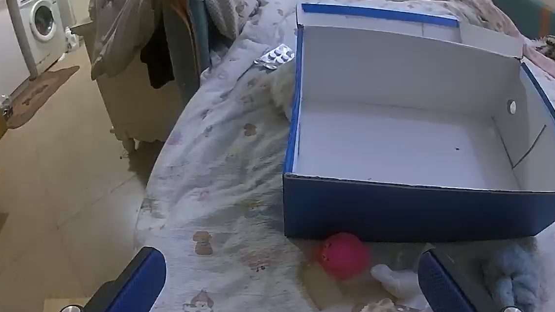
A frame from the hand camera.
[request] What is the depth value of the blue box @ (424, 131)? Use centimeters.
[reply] 40.7
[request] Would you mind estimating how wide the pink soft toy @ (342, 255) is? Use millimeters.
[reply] 44
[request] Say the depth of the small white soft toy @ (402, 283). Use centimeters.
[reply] 24.4
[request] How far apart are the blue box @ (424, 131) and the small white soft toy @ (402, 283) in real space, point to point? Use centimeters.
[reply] 24.2
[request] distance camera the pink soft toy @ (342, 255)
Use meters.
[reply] 0.262
